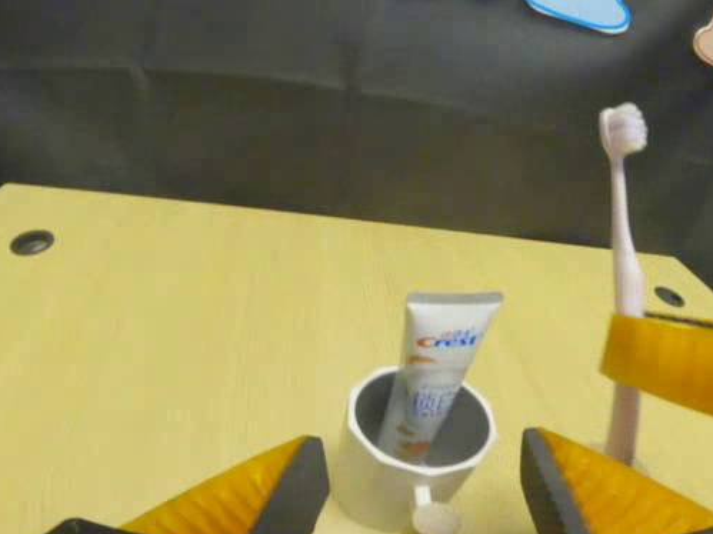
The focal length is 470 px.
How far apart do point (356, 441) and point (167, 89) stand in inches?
21.34

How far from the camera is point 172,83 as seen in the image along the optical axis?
0.528 m

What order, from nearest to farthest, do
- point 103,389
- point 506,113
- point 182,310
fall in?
point 103,389 → point 182,310 → point 506,113

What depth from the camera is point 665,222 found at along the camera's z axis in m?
0.672

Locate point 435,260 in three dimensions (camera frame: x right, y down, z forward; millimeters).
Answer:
(102, -9, 591)

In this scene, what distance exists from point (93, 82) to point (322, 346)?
50.2 centimetres

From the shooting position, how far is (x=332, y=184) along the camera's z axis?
0.633 m

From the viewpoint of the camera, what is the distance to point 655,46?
0.507m

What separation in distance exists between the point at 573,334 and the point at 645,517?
45.6cm

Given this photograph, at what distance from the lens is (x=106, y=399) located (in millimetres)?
306

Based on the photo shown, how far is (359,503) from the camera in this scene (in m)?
0.250

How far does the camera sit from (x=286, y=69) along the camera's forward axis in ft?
1.739

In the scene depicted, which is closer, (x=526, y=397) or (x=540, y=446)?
(x=540, y=446)

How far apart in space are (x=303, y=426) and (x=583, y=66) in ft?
2.044

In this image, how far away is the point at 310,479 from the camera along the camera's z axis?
137mm

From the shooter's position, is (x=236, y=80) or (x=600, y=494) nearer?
(x=600, y=494)

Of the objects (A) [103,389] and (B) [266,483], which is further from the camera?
(A) [103,389]

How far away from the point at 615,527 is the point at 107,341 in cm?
39.5

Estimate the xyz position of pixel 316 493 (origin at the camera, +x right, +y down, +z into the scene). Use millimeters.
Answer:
(-17, 89, 142)

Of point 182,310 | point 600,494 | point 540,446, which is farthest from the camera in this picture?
point 182,310

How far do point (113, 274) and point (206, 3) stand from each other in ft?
1.248

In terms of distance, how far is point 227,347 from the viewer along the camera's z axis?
1.266 ft

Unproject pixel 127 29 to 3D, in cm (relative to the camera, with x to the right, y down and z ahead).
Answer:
(-31.4, -34.0, 46.6)
